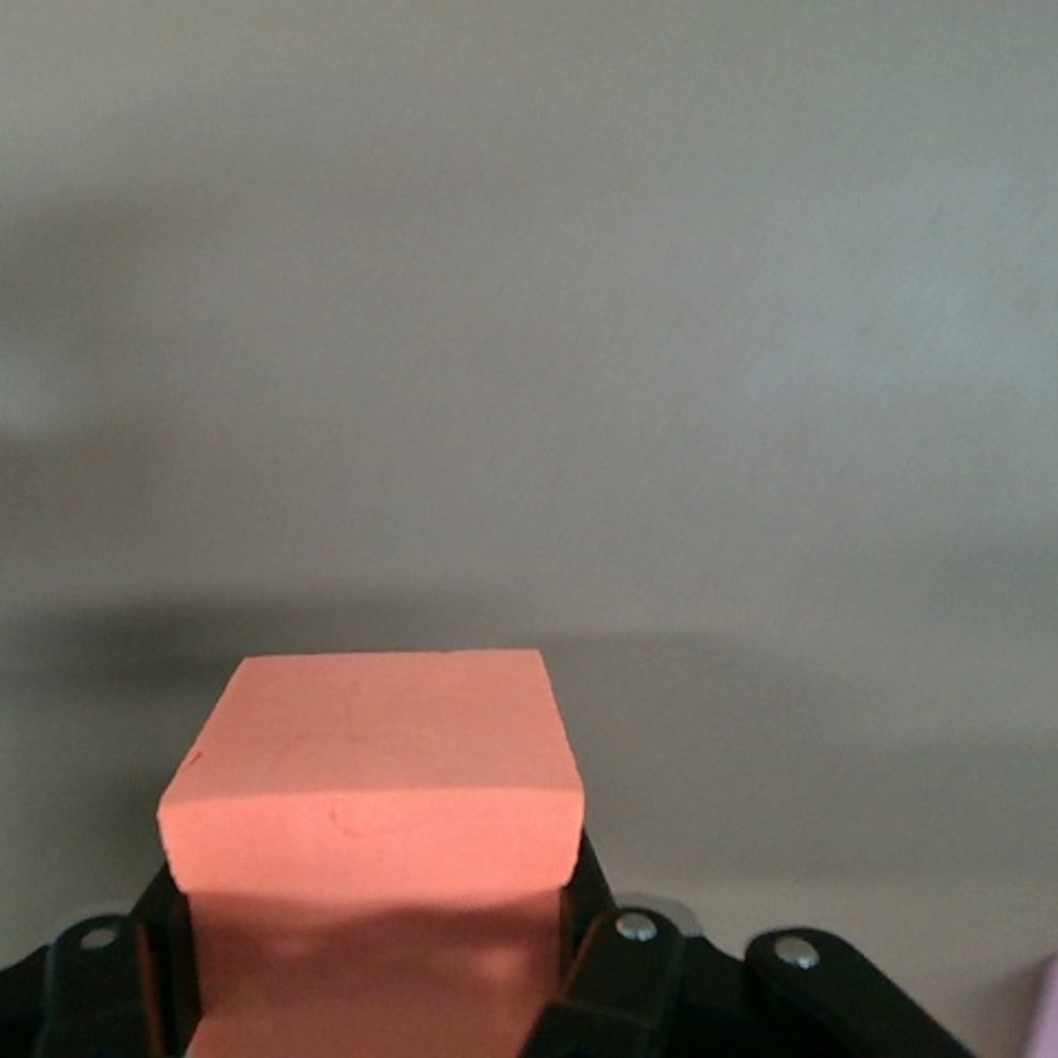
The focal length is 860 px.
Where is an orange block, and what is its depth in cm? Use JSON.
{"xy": [369, 814], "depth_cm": 12.5}
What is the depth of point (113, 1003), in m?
0.095
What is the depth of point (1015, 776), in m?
0.246
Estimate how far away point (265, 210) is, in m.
0.265
